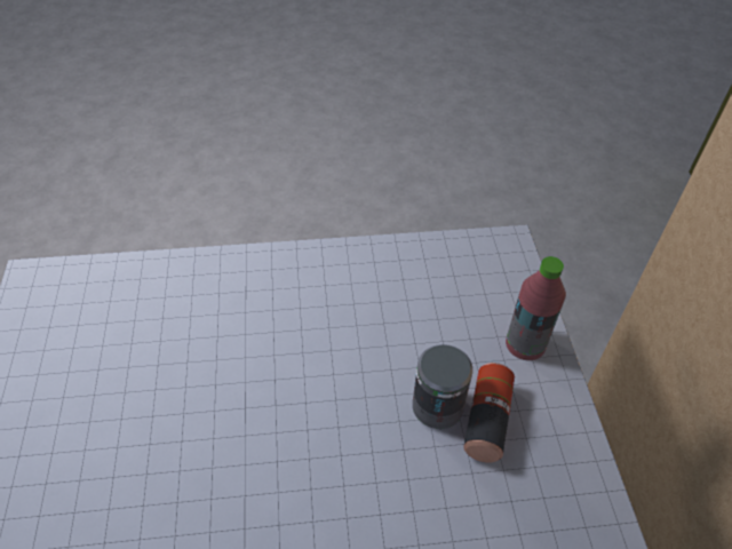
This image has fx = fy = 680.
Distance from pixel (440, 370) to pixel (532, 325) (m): 0.168 m
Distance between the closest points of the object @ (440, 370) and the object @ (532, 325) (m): 0.116 m
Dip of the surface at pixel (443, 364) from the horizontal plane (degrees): 0°
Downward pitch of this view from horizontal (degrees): 49°
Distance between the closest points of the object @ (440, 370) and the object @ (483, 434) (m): 0.009 m
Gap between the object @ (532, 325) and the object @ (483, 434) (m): 0.052 m
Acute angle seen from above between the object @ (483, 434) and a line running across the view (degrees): 75°
